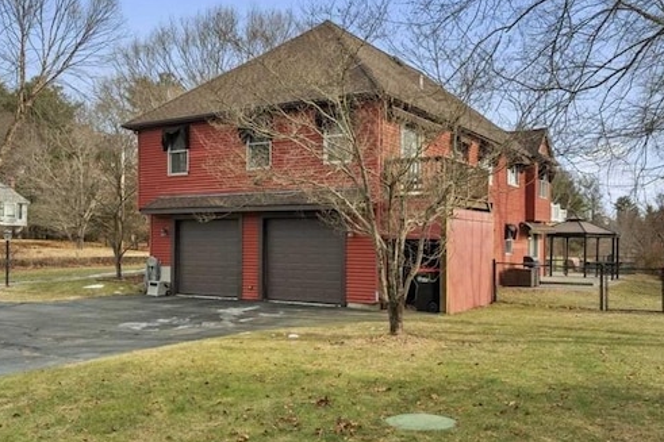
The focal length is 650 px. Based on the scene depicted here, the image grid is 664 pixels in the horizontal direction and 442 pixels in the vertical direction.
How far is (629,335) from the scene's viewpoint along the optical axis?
11279mm

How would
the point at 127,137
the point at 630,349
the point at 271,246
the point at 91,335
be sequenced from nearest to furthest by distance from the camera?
1. the point at 630,349
2. the point at 91,335
3. the point at 271,246
4. the point at 127,137

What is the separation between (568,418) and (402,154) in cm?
628

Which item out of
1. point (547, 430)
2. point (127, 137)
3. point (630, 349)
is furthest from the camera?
point (127, 137)

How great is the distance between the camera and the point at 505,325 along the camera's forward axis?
1254 centimetres

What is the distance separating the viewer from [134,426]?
19.4 feet

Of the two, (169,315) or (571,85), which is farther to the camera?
(169,315)

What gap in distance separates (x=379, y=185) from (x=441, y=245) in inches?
74.6

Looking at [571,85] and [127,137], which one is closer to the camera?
[571,85]

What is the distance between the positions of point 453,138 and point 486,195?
382 centimetres

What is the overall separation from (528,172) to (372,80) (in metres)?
15.7

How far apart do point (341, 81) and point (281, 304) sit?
7940mm

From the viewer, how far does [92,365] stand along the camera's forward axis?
860cm

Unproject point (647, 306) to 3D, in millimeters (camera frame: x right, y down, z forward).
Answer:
(8267, 2230, 17117)

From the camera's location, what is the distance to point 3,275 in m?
26.4

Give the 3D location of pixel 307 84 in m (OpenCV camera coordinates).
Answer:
(-0.41, -2.31, 10.93)

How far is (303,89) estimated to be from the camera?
11.9 m

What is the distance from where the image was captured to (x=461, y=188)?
440 inches

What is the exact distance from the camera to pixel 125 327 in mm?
12803

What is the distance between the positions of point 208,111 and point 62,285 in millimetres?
7848

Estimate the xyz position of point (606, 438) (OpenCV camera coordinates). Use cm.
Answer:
(226, 179, 542)

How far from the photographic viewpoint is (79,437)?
5.66 metres

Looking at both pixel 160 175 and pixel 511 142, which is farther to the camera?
pixel 160 175
